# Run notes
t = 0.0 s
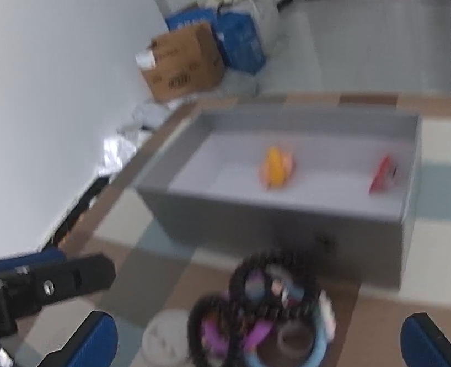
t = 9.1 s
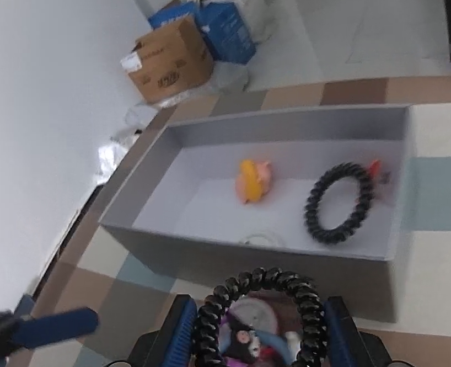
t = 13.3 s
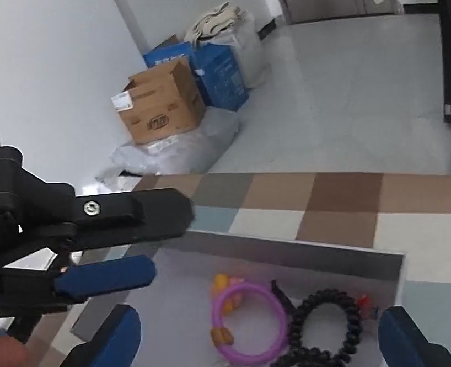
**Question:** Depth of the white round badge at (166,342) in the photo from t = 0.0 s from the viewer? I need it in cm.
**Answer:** Approx. 20.4 cm

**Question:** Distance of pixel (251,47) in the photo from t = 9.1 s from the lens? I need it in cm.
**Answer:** Approx. 146.3 cm

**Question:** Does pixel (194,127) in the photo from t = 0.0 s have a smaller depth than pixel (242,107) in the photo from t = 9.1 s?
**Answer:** Yes

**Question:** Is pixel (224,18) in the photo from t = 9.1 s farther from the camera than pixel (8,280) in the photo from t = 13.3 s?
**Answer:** Yes

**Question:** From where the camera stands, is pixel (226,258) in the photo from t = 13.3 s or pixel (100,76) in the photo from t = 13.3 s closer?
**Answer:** Pixel (226,258) in the photo from t = 13.3 s

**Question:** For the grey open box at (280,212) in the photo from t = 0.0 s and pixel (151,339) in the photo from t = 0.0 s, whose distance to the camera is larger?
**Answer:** Pixel (151,339) in the photo from t = 0.0 s

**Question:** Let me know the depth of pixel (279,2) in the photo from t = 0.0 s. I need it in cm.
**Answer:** Approx. 221.1 cm

